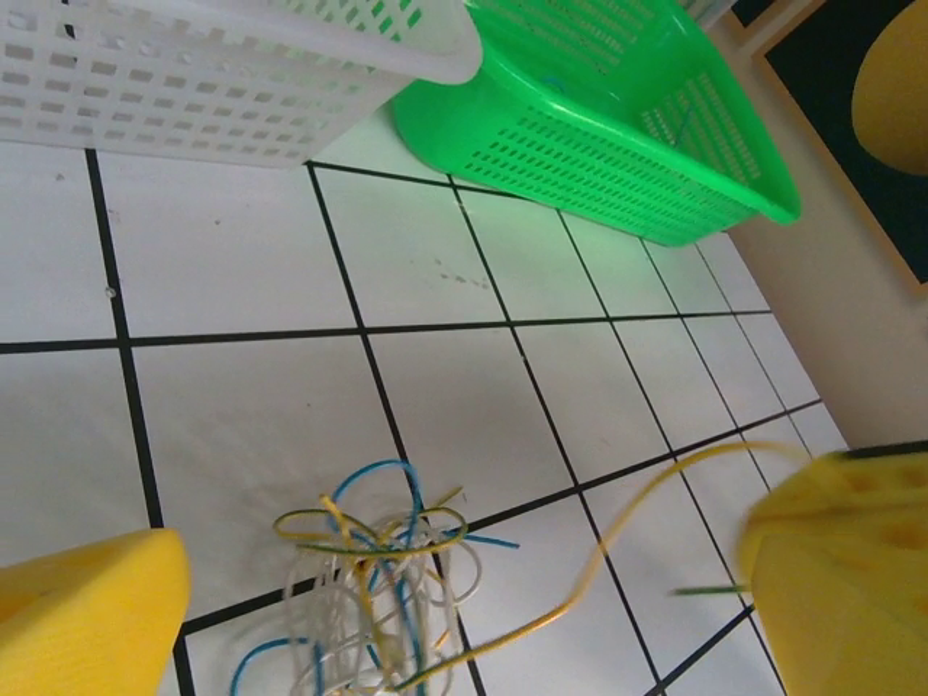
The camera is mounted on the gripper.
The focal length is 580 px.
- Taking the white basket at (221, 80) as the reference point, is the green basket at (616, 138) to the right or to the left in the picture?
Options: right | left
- right
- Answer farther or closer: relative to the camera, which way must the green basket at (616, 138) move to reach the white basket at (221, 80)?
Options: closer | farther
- closer
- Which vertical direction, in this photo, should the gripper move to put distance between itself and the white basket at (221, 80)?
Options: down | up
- down
